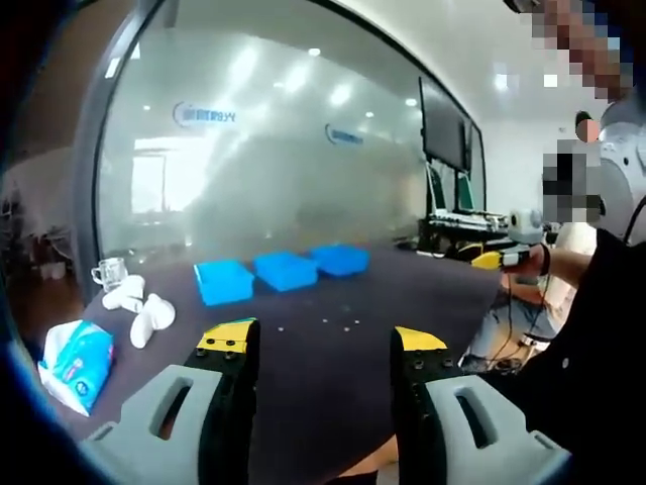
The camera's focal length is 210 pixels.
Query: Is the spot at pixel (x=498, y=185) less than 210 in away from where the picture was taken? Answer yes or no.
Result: yes
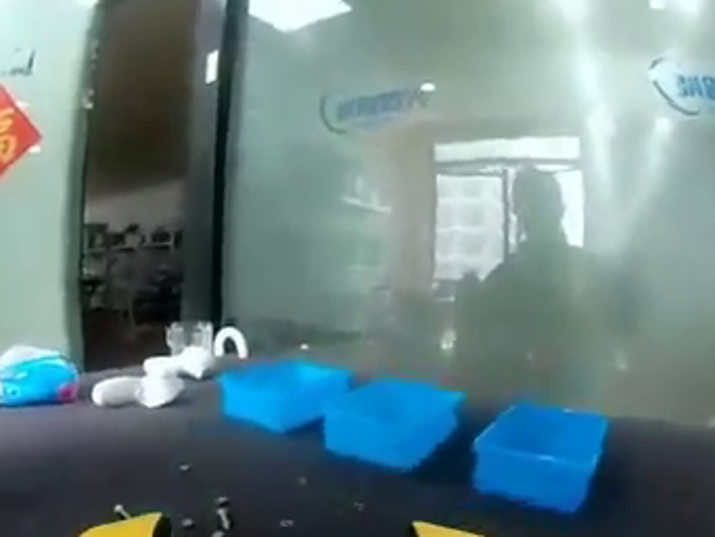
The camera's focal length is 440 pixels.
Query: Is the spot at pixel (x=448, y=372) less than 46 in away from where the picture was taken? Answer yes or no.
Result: yes
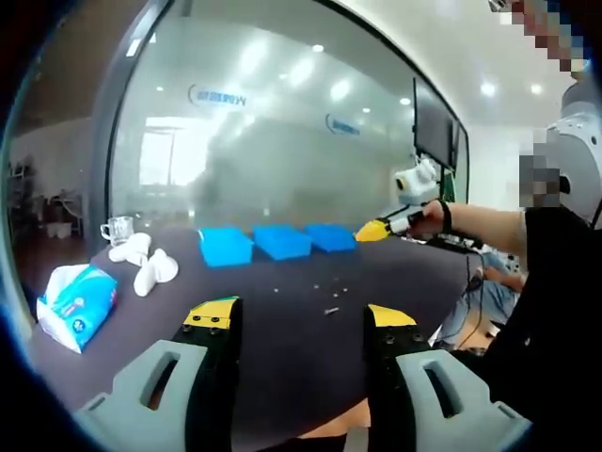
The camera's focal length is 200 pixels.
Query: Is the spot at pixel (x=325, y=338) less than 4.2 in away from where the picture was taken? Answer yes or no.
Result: no
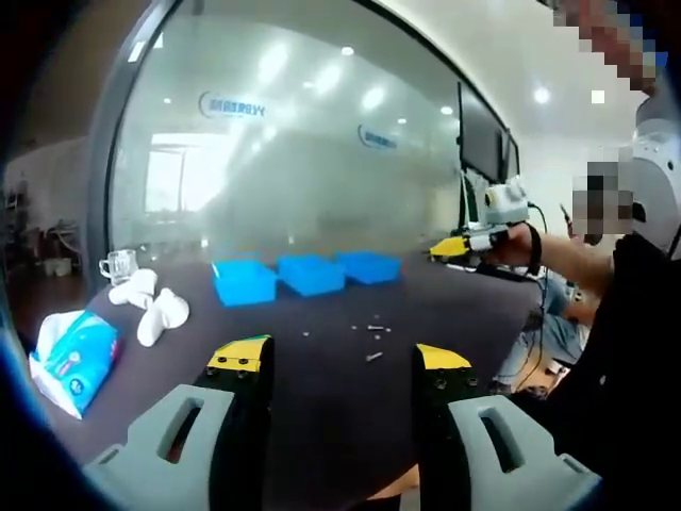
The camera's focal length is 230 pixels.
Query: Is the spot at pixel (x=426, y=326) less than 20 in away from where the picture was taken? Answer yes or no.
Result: yes
